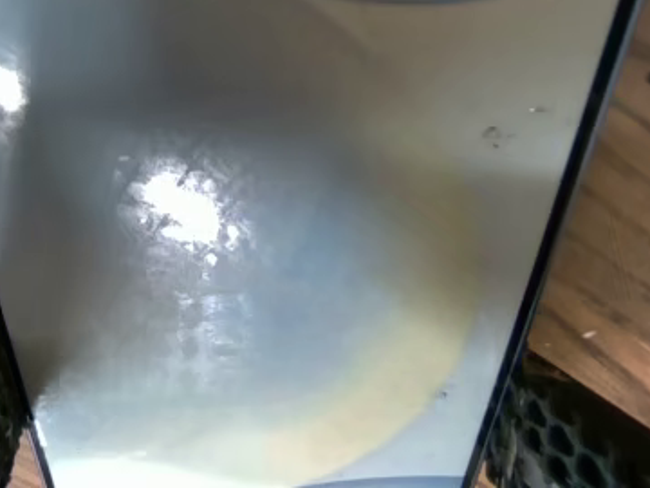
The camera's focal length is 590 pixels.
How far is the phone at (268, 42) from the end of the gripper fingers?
5.5 centimeters
